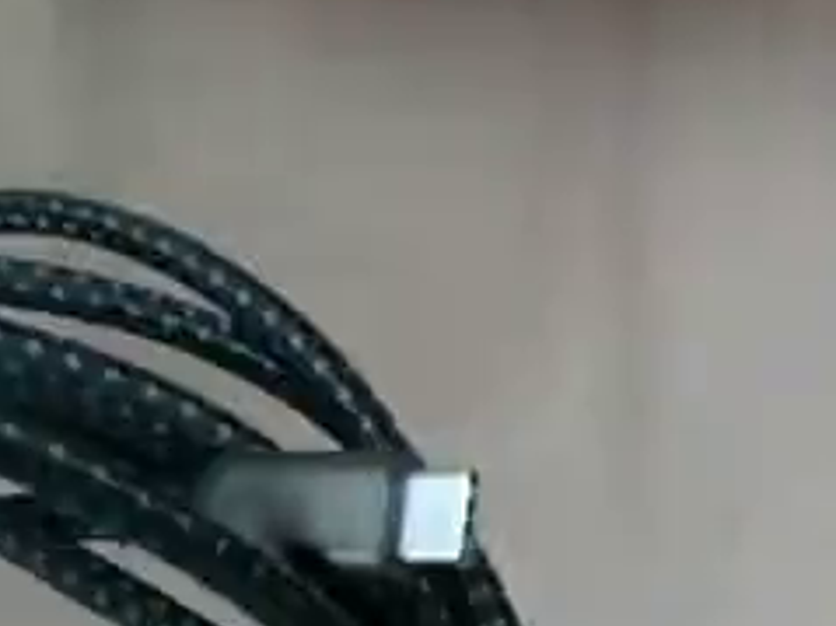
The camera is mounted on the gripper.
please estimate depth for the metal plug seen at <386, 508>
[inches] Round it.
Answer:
5 inches
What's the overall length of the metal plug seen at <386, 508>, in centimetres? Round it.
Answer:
3 centimetres
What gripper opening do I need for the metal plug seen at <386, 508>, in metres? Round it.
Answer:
0.01 metres
